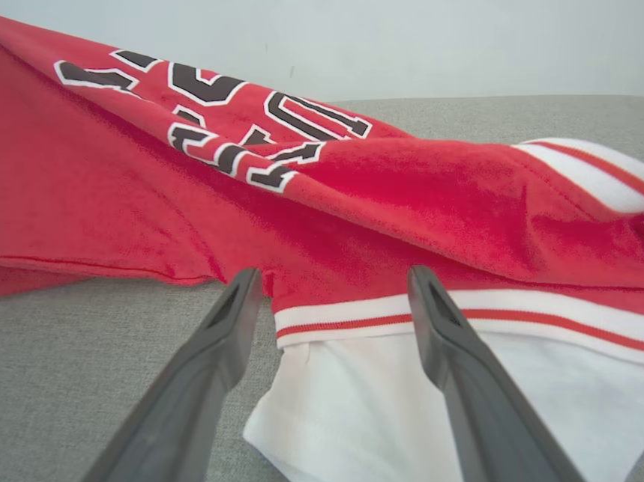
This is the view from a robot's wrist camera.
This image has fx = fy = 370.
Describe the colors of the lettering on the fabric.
The lettering is black with a white outline.
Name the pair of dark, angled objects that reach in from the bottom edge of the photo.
They are the two fingers of a gripper.
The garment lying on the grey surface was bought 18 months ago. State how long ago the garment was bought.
The garment was bought 18 months ago.
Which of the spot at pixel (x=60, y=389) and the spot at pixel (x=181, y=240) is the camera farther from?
The spot at pixel (x=181, y=240).
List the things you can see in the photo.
There is a red and white garment with lettering, a grey surface, a pale wall and two dark gripper fingers.
